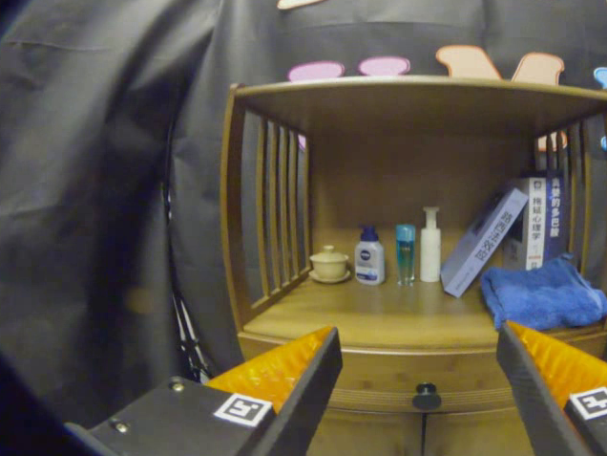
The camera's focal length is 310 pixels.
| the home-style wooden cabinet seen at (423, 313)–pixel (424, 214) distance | 298 millimeters |
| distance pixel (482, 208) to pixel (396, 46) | 544 millimeters |
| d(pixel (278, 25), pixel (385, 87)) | 676 millimeters |
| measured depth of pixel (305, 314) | 504 millimeters |
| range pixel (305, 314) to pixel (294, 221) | 243 millimeters |
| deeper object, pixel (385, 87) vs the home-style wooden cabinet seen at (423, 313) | The home-style wooden cabinet seen at (423, 313) |
